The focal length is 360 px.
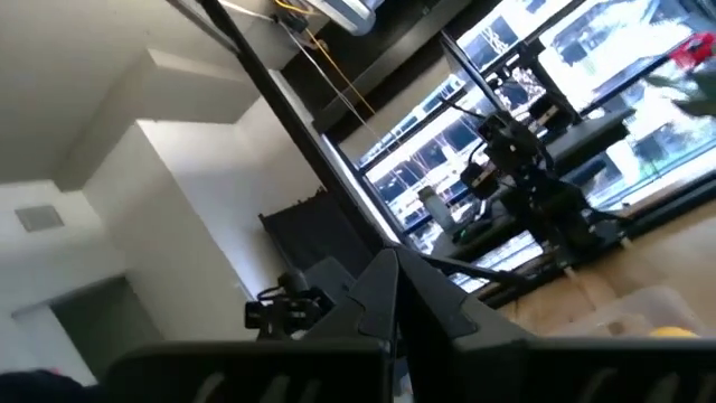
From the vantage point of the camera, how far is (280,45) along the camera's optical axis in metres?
3.911

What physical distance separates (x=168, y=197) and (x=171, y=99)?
93.7 centimetres

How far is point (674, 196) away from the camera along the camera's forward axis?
2.165 ft

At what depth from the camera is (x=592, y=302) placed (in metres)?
0.552

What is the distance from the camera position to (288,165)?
13.019 feet

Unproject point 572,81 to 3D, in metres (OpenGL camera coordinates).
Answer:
(1.947, 1.130, -3.335)

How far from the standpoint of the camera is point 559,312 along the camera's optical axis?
1.918ft

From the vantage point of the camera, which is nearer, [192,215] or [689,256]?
[689,256]

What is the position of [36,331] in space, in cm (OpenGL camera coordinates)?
(-271.8, -107.2, -299.7)

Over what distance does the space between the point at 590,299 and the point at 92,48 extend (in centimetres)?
333.7

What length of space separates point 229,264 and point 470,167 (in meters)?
2.989

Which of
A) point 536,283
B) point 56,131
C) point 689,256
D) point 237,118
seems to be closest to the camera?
point 689,256

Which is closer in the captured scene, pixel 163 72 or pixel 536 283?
pixel 536 283

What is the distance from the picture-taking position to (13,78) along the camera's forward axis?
8.070 feet

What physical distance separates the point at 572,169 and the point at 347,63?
3.331 meters

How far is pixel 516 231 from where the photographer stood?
3.722ft

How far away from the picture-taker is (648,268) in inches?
21.22

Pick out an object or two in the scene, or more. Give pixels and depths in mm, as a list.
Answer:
- point (392, 293): 75 mm
